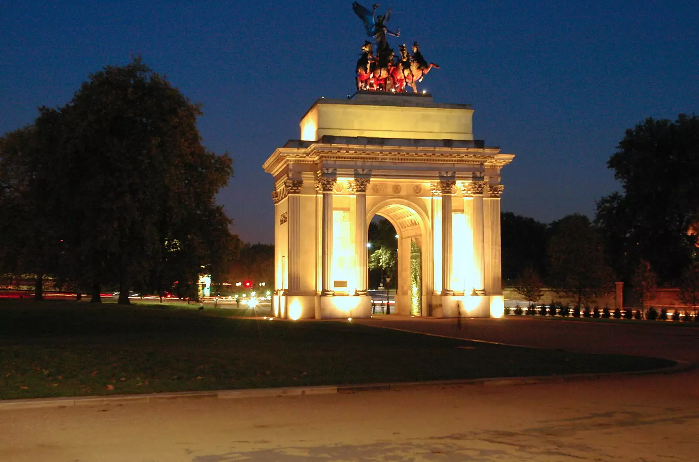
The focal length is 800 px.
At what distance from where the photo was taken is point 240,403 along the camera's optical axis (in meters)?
14.0

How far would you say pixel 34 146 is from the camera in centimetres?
4712

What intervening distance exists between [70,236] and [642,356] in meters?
33.9

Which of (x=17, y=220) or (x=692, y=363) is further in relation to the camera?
(x=17, y=220)

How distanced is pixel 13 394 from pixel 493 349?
46.0 ft

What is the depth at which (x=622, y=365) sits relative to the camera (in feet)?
65.9

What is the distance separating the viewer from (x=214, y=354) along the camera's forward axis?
67.5ft

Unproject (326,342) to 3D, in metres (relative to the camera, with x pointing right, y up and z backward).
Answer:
(-0.75, -3.58, -25.81)

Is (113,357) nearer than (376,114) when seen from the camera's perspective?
Yes

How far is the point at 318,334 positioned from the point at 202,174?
24.7 metres

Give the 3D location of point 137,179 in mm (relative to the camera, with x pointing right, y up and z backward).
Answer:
(-11734, 2828, -44469)

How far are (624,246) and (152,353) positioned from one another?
180 feet

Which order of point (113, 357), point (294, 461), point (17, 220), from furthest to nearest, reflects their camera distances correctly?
point (17, 220) → point (113, 357) → point (294, 461)

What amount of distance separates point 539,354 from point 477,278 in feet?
82.6

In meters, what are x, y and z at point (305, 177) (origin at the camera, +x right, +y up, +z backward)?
(-2.60, 3.12, -47.12)

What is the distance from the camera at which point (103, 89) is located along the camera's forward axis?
152 ft

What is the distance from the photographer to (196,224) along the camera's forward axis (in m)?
51.7

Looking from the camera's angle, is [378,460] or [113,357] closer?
[378,460]

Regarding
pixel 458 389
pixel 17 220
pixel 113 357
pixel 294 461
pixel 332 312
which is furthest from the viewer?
pixel 17 220

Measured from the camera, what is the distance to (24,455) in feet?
31.9

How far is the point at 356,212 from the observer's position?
4628cm

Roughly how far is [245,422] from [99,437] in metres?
2.21

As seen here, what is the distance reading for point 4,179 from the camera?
57094mm
